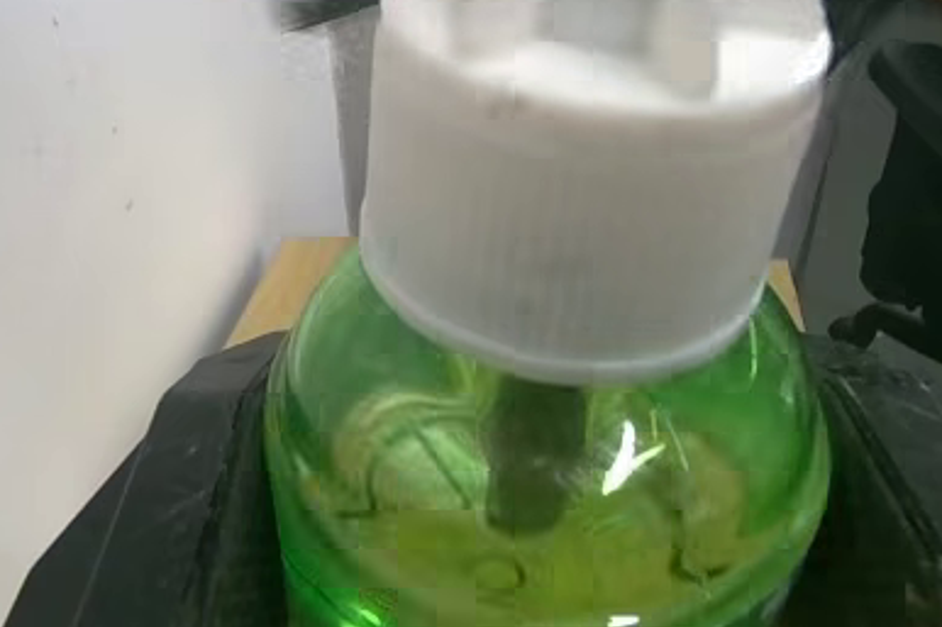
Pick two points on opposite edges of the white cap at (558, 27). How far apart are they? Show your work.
Real size: about 2.6 cm
Opposite edges: (385, 16), (825, 46)
Size in the image = sqrt((825 - 385)^2 + (46 - 16)^2) = 441 px
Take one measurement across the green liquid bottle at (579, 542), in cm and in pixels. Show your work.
Real size: about 3.8 cm
Opposite edges: (277, 512), (796, 564)
Size in the image = sqrt((796 - 277)^2 + (564 - 512)^2) = 522 px
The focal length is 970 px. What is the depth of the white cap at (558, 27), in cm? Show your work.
Depth = focal length * real size / size in the image = 970 * 2.6 / 441 = 5.7 cm
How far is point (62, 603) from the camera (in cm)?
6.1
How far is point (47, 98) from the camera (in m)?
0.38
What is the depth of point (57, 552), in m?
0.06
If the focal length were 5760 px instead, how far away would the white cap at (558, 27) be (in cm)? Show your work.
Depth = focal length * real size / size in the image = 5760 * 2.6 / 441 = 34.0 cm
